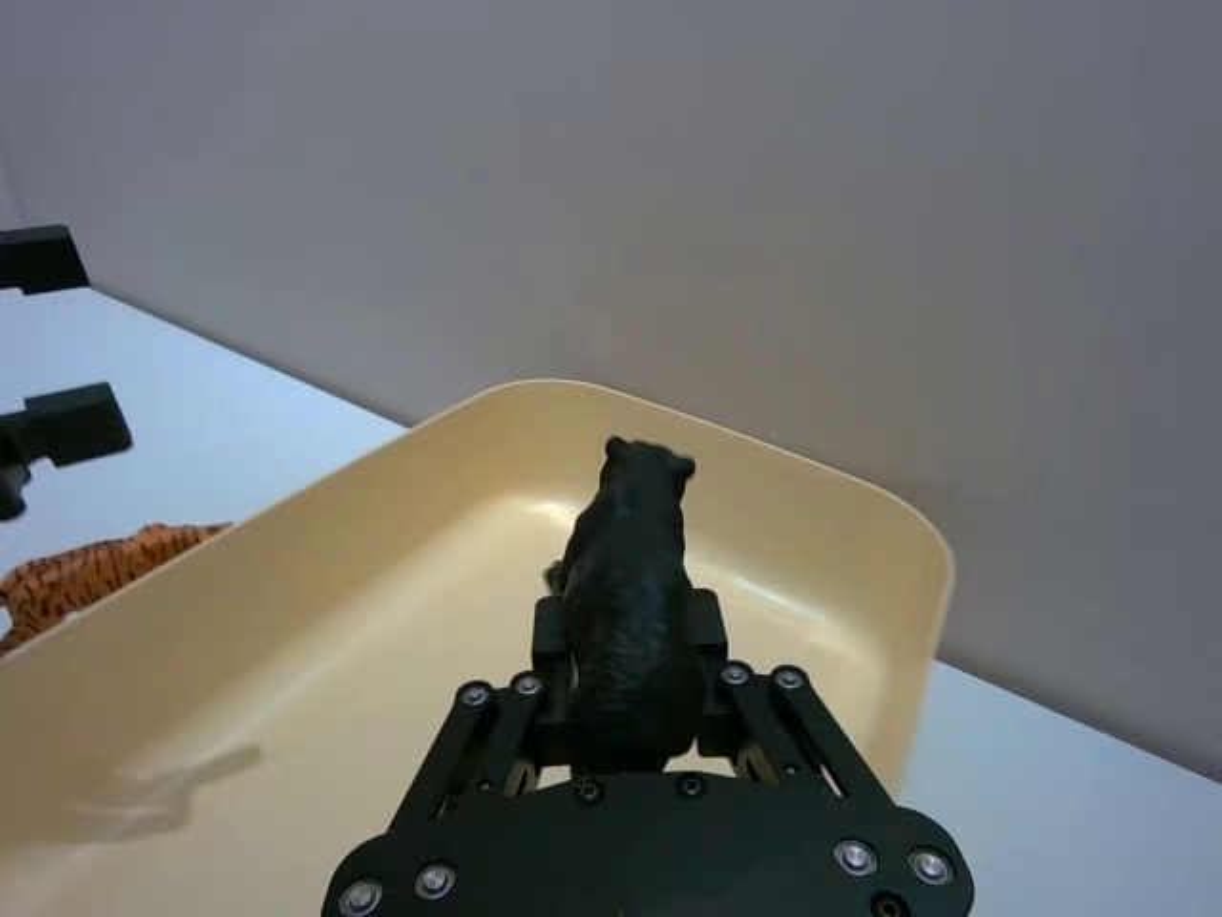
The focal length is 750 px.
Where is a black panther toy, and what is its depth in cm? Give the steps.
Pixel: (634, 543)
Edges: (563, 607), (687, 601)
Size in pixels = sqrt((687 - 563)**2 + (607 - 601)**2) = 124 px
Real size ~ 2.6 cm
Depth = focal length * real size / size in pixels = 750 * 2.6 / 124 = 15.7 cm
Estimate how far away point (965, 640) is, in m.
0.376
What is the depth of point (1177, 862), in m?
0.302
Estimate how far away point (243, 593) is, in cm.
30.1
